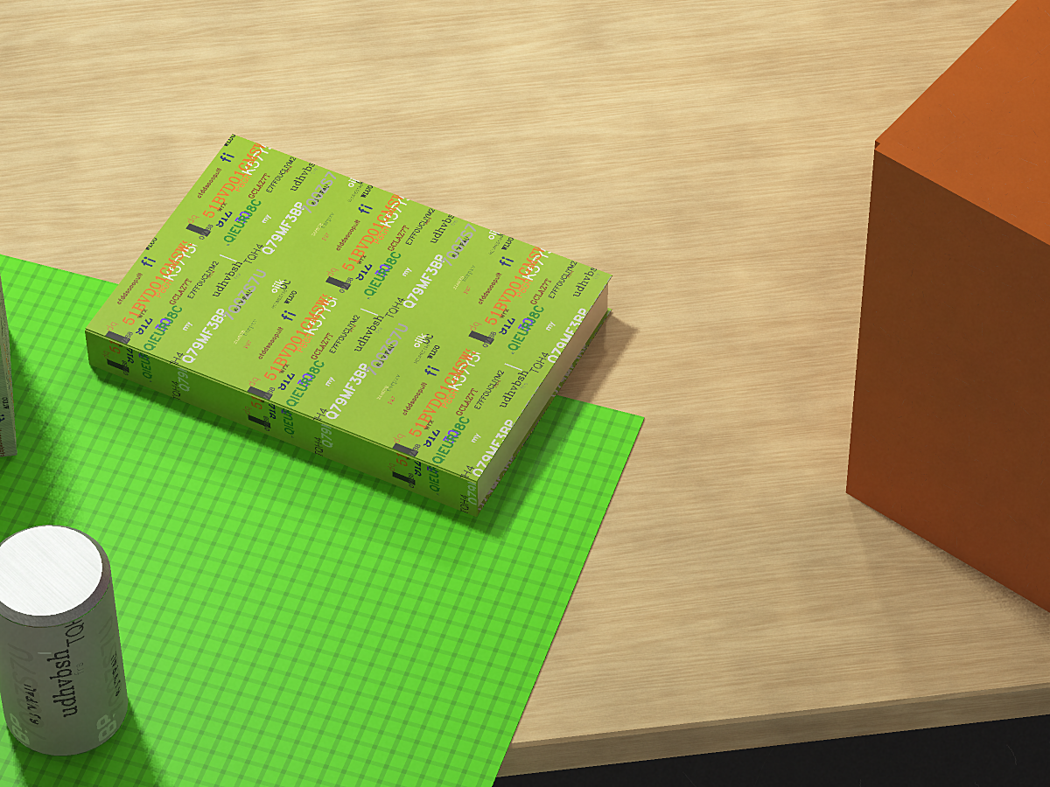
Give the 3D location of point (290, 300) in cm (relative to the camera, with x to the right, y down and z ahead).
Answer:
(-13.4, -5.3, 240.0)

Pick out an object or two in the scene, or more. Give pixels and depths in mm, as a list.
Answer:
- book (351, 323): 2389 mm

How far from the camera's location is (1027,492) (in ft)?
7.34

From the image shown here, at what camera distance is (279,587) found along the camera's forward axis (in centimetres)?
230.6

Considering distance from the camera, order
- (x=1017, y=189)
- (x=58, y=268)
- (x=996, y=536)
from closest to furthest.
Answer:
(x=1017, y=189)
(x=996, y=536)
(x=58, y=268)

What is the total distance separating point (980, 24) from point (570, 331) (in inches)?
14.76

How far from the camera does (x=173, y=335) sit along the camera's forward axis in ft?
7.82

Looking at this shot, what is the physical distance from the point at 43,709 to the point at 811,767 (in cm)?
113.0

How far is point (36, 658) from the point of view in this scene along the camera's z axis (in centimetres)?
216.4

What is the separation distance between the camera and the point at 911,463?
228.9cm

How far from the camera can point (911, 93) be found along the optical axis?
2546mm

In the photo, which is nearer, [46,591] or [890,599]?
[46,591]

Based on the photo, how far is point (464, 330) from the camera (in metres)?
2.38

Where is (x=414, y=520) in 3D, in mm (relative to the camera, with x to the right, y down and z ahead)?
(-61, 70, 2335)

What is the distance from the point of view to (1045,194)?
2.12 m

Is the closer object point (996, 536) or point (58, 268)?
point (996, 536)

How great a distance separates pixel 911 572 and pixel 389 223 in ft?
1.22

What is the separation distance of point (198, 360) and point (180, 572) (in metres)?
0.13
